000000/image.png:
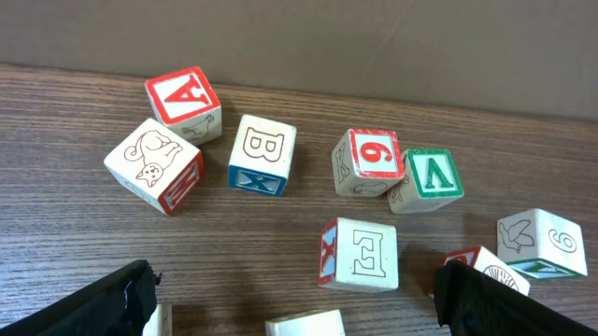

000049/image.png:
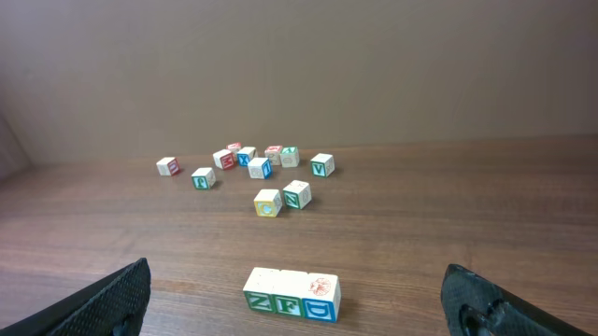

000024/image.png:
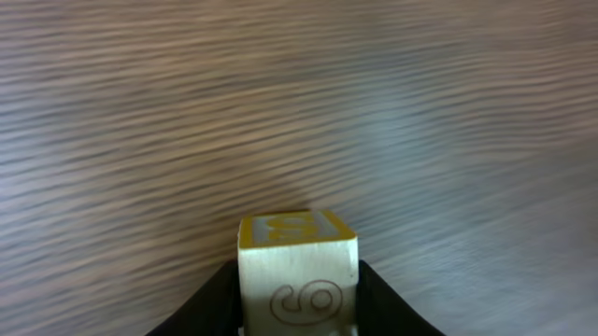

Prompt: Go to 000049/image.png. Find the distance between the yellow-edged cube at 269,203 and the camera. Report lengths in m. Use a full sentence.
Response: The distance from the camera to the yellow-edged cube at 269,203 is 0.438 metres.

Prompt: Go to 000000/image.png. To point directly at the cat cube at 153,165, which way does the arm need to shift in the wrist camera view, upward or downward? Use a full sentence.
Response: To point straight at the cat cube at 153,165, the robot's hand shifts in its camera picture up.

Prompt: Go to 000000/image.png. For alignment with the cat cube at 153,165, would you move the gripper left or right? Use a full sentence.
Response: Relative to the gripper, the cat cube at 153,165 is on the left.

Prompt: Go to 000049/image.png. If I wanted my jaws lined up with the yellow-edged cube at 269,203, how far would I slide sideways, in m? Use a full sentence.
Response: In the left-right direction, the yellow-edged cube at 269,203 is displaced from the claw by 0.041 metres left.

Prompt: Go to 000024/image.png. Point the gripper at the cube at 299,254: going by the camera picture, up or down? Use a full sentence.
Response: To line up on the cube at 299,254, the camera view shows the gripper should go up.

